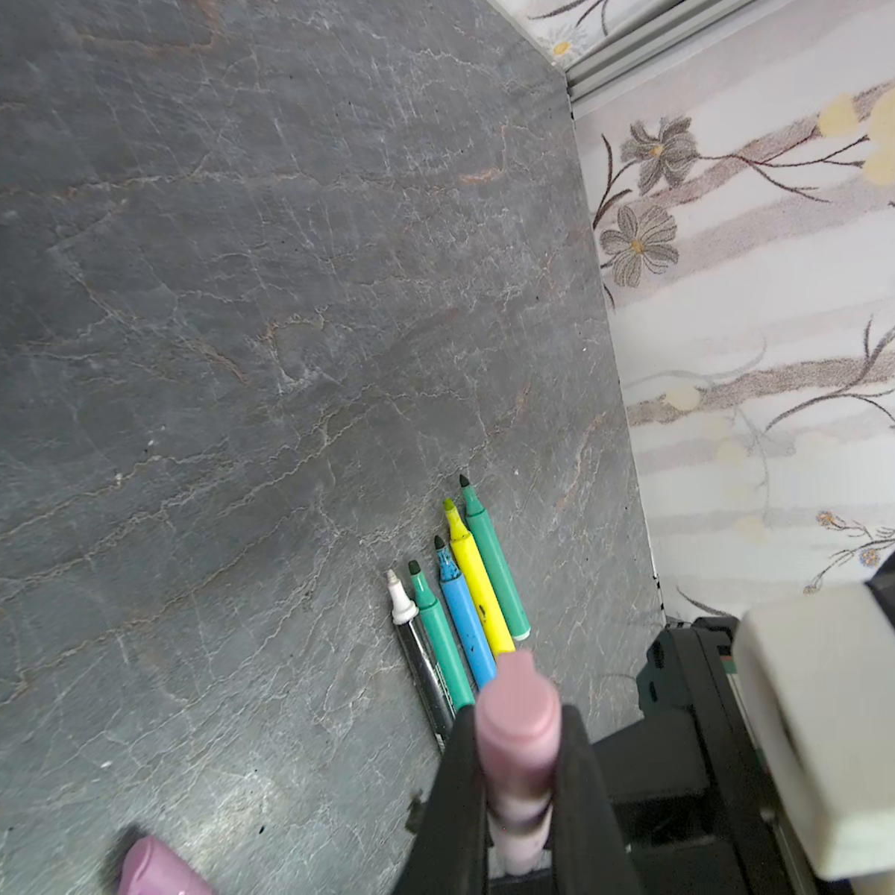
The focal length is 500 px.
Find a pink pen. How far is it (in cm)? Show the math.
Pixel: (517, 703)
Opposite edges: (480, 762), (556, 762)
Apparent span = 556 - 480 = 76 px
True span ≈ 1.1 cm
Distance from the camera = focal length * true span / apparent span = 500 * 1.1 / 76 = 7.2 cm
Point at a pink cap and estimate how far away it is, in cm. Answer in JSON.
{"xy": [154, 855], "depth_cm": 16.5}
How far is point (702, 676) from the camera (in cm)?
15.2
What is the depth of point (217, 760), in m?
0.19
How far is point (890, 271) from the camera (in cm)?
55.5
